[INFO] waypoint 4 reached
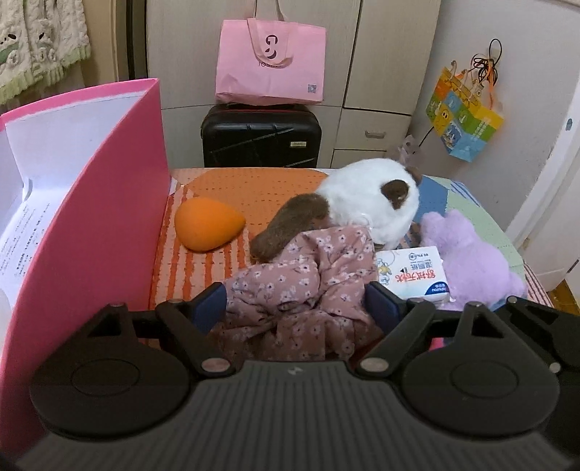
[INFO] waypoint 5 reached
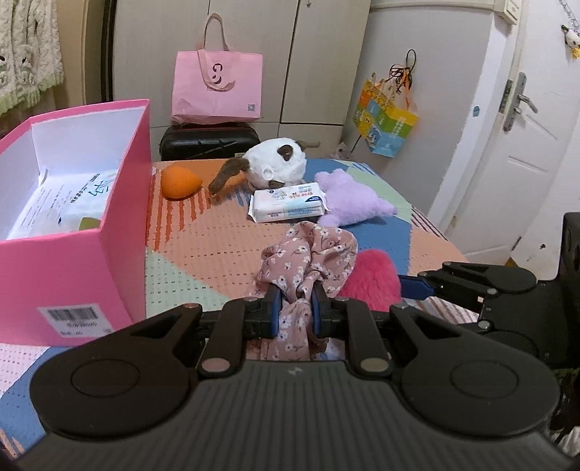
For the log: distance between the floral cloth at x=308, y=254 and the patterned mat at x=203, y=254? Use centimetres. 14.1
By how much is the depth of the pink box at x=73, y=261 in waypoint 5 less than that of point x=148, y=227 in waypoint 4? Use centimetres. 7.0
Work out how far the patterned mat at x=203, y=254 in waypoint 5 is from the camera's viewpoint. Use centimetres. 25.6
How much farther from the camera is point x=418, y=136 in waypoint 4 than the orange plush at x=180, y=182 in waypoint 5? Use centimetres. 73.5
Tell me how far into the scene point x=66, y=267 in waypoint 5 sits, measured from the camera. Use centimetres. 10.2
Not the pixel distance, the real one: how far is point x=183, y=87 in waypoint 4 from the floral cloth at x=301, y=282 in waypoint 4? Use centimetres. 87.8
